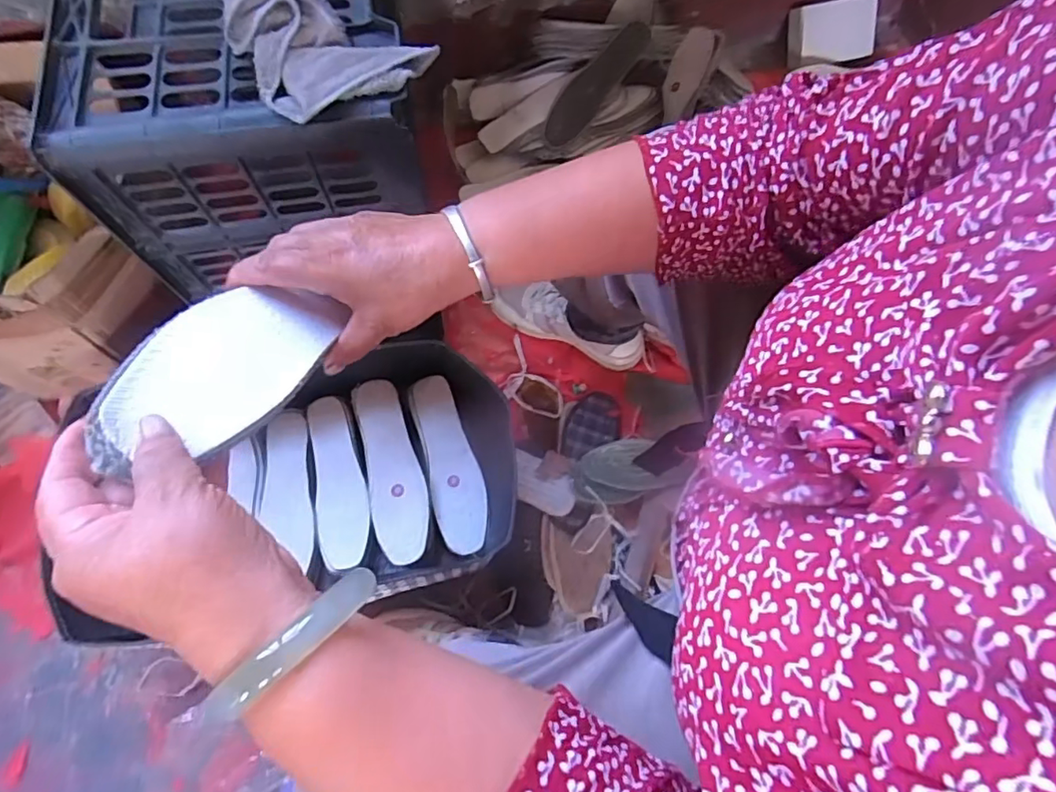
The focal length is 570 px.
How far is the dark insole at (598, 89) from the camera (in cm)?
90.2
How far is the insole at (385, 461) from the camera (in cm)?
72.4
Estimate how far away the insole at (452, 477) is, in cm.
74.0
